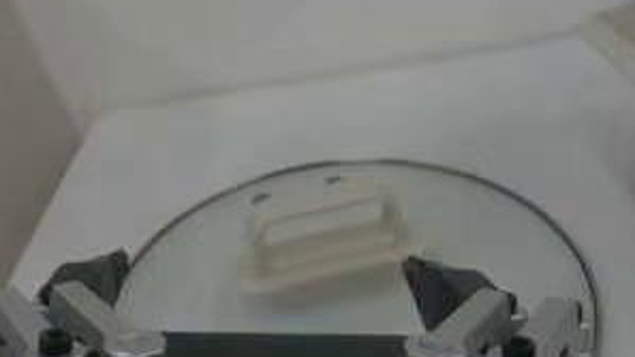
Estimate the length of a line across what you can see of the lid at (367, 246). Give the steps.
True size ≈ 27.2 cm
Edges: (149, 243), (577, 250)
Size in the image = √((577 - 149)² + (250 - 243)²) = 428 px
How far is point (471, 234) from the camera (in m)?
0.439
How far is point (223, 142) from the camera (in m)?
0.609
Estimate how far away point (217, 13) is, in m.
0.684
